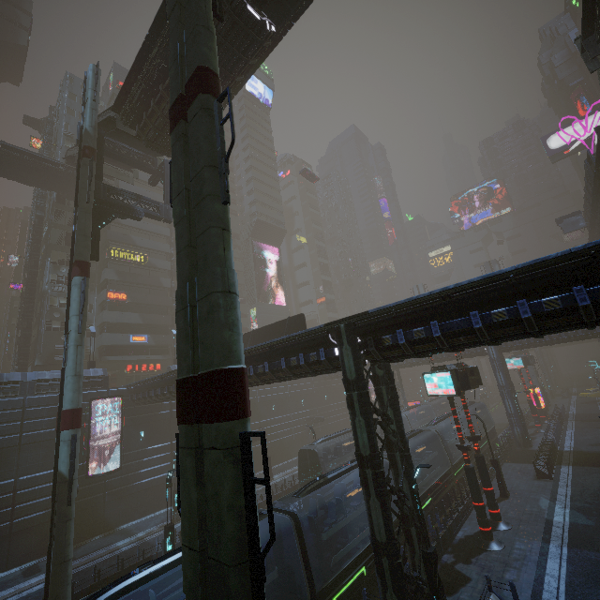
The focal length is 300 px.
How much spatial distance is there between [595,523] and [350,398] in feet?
55.9

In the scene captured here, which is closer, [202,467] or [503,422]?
[202,467]

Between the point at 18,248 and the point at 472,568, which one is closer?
the point at 472,568

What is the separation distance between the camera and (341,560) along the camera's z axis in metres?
13.4

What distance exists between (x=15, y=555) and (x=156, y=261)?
34.9m

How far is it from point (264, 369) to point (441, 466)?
17196 mm

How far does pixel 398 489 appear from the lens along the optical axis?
40.8 ft

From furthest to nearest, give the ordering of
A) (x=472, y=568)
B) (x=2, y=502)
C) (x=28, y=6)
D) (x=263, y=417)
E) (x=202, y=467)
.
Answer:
(x=28, y=6)
(x=263, y=417)
(x=2, y=502)
(x=472, y=568)
(x=202, y=467)

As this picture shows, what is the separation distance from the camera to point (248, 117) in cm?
7319

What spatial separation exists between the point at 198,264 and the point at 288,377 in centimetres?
1036

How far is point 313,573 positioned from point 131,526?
2330 centimetres

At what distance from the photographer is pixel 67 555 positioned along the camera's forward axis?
49.0 feet

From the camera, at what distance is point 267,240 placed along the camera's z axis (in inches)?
2712

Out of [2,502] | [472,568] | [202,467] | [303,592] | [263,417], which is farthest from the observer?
[263,417]

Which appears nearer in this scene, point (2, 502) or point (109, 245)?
point (2, 502)

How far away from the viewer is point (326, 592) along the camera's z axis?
38.4ft

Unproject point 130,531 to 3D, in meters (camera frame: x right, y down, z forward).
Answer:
(-14.30, 19.53, 25.36)

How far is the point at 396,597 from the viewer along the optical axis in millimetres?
10750

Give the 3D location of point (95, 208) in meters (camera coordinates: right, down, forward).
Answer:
(-14.71, -6.57, 21.55)

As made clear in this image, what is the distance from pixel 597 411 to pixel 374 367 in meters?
51.8

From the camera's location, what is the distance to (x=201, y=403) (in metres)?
6.82

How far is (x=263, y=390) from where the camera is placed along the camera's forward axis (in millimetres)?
42406

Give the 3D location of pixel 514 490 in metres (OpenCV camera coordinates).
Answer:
(15.99, 14.24, 22.39)
